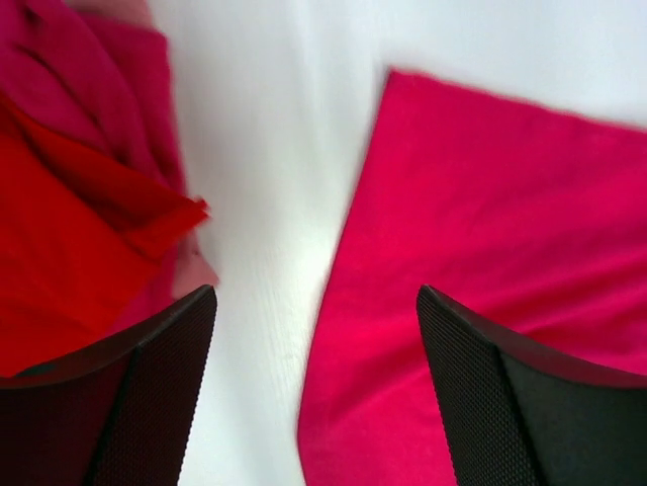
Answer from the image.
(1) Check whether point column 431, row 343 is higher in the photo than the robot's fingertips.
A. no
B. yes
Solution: A
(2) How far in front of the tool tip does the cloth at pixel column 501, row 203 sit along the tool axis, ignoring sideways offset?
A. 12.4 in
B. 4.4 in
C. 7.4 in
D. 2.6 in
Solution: B
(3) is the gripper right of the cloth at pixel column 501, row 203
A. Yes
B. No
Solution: B
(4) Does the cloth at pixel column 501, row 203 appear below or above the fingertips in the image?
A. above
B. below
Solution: A
